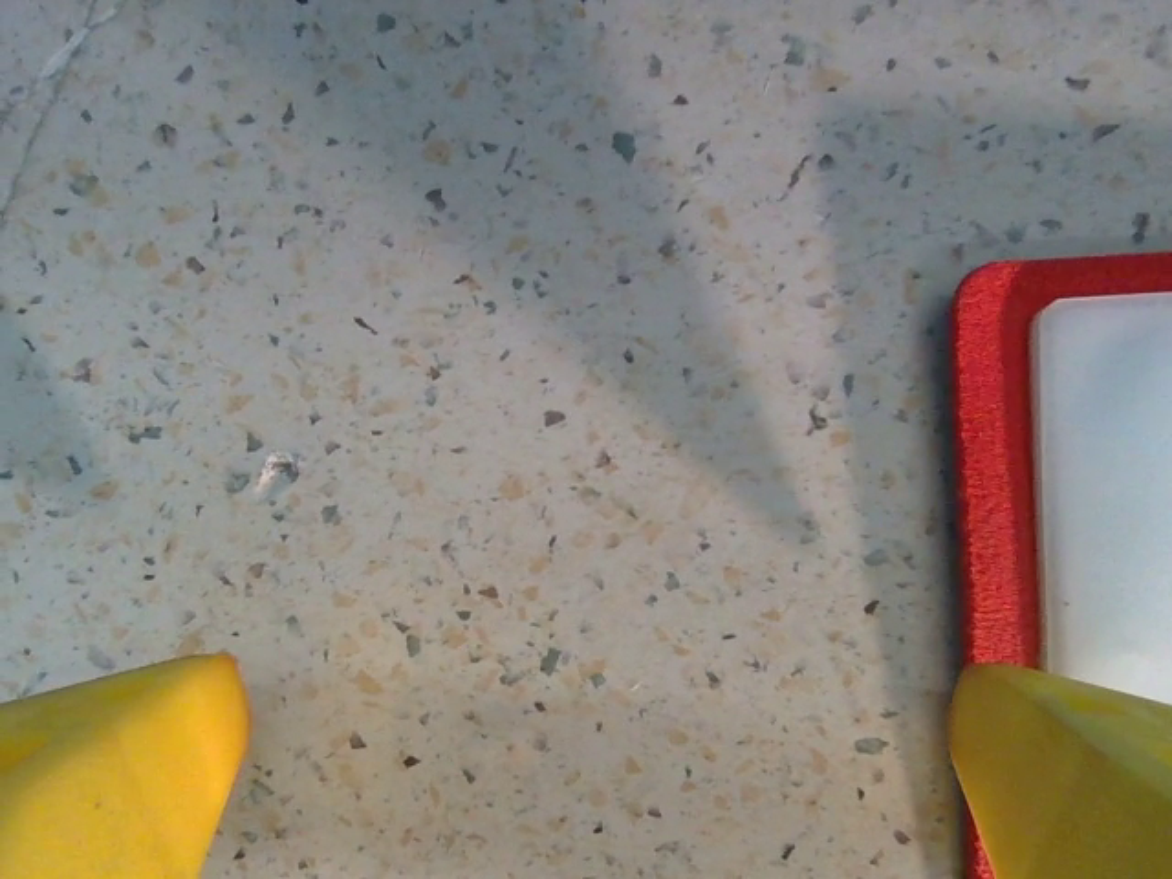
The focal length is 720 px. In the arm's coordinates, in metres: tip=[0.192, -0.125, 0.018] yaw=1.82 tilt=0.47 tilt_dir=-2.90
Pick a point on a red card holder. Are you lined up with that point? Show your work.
Red card holder: at (1002, 297)
Going straight down, the gripper lands at: (595, 675)
Gap right in the image ~ 0.055 m
Gap up in the image ~ 0.052 m
Image right, in the arm's axes = (cos(yaw), sin(yaw)) = (cos(1.82), sin(1.82)) = (-0.247, 0.969)
Image up, in the arm's axes = (-sin(yaw), cos(yaw)) = (-0.969, -0.247)
Move = gap right * image right + gap up * image up = 0.055 * (-0.247, 0.969) + 0.052 * (-0.969, -0.247) = (-0.064, 0.040) m
Goal = tip + move = (0.192, -0.125) + (-0.064, 0.040) = (0.128, -0.085) m
Distance to move = sqrt((-0.064)**2 + 0.040**2) = 0.075 m
Lined up (within 0.02 m)? 0.075 >= 0.02, so no
